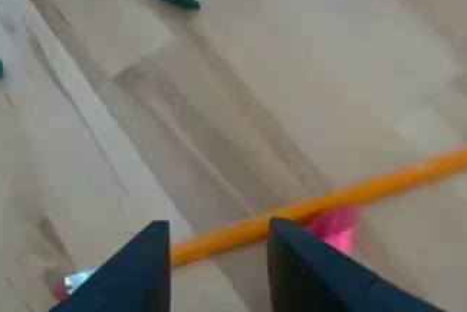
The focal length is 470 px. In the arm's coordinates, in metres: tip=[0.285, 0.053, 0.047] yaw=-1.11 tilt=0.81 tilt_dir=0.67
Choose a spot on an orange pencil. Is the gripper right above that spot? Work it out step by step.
Orange pencil: at (244, 233)
Going straight down, the gripper lands at: (242, 283)
Offset right in the image ≈ 0.002 m
Offset up in the image ≈ 0.018 m
Image right, in the arm's axes = (cos(yaw), sin(yaw)) = (cos(-1.11), sin(-1.11)) = (0.445, -0.896)
Image up, in the arm's axes = (-sin(yaw), cos(yaw)) = (0.896, 0.445)
Move = offset right × image right + offset up × image up = 0.002 × (0.445, -0.896) + 0.018 × (0.896, 0.445) = (0.017, 0.006) m
New position = tip + move = (0.285, 0.053) + (0.017, 0.006) = (0.302, 0.059) m
Length of the move = √(0.017² + 0.006²) = 0.018 m
Lined up (within 0.02 m)? 0.018 < 0.02, so yes
